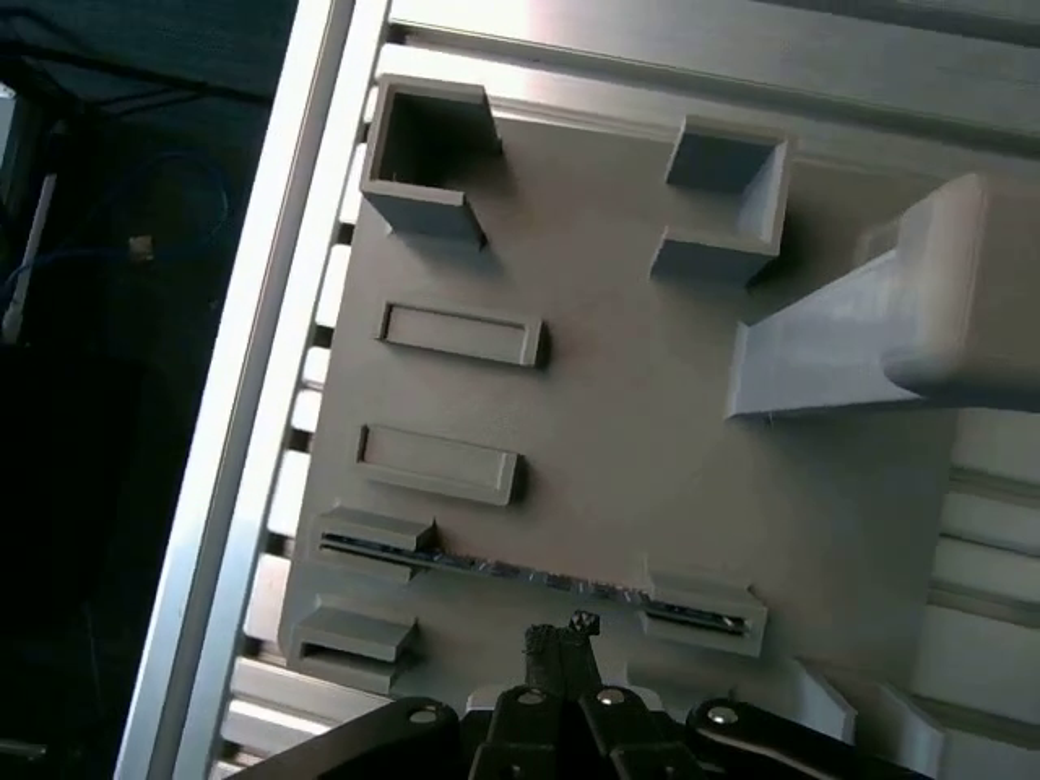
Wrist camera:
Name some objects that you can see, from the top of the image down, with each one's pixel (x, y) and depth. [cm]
light gray plastic block: [423, 132], 21.8 cm
light gray plastic block: [745, 169], 20.3 cm
light gray plastic block: [949, 316], 8.4 cm
light gray plastic block: [454, 329], 22.1 cm
light gray plastic block: [629, 450], 22.3 cm
light gray plastic block: [390, 455], 22.1 cm
light gray plastic block: [324, 535], 20.7 cm
light gray plastic block: [733, 602], 19.6 cm
light gray plastic block: [351, 649], 20.4 cm
light gray plastic block: [814, 702], 19.5 cm

